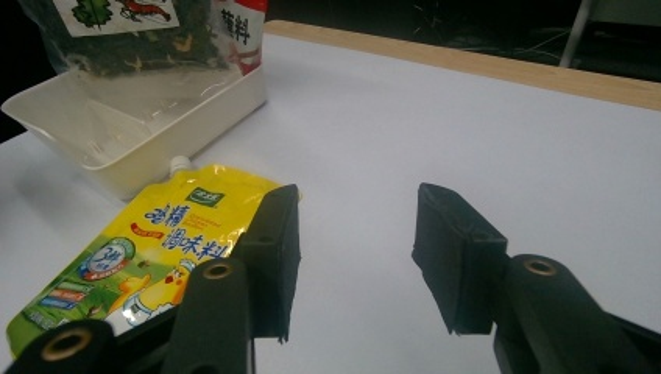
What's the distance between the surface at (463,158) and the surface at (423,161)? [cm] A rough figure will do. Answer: They're about 4 centimetres apart.
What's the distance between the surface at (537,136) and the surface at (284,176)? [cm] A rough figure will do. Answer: They're about 24 centimetres apart.
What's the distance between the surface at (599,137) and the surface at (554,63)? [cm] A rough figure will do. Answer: They're about 160 centimetres apart.
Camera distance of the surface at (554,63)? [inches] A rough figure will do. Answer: Maybe 62 inches.
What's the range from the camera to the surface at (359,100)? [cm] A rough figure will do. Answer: Around 41 centimetres.
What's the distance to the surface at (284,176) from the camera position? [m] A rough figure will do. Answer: Approximately 0.33 metres.
